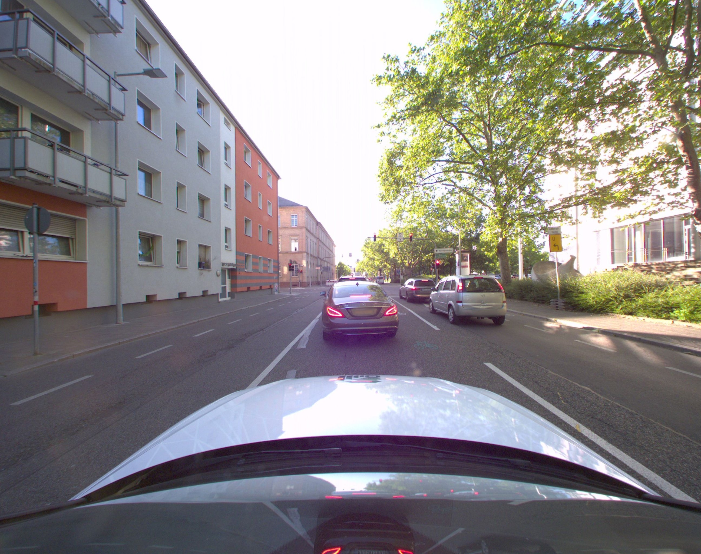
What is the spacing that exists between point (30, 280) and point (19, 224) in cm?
148

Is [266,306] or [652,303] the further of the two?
[266,306]

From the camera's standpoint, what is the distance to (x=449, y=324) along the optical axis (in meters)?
8.35

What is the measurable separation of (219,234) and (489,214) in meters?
16.5

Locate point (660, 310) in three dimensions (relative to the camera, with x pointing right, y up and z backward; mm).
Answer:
(8991, -1036, -7743)

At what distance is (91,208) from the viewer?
8.39 m

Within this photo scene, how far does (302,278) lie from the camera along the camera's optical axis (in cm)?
4467

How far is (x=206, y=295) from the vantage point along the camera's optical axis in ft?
49.3

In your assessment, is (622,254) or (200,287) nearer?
(200,287)

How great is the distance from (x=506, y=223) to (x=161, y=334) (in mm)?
18545

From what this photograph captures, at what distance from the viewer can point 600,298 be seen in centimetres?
937

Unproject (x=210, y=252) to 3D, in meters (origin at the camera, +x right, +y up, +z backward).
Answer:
(-8.37, 1.32, -15.13)

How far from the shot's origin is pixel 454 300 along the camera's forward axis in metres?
8.37

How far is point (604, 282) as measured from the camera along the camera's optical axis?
997cm

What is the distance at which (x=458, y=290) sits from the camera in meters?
8.26

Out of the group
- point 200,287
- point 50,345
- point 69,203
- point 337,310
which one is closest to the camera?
point 337,310

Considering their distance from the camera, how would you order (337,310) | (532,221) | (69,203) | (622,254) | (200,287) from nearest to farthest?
(337,310) → (69,203) → (200,287) → (532,221) → (622,254)

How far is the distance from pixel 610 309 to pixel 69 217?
58.1 ft

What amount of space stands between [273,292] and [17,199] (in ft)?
65.1

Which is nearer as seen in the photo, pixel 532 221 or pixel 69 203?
pixel 69 203

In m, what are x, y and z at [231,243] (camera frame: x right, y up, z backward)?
(-8.38, 2.17, -17.75)

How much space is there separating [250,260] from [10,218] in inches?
561

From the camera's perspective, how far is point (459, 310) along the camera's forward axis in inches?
321
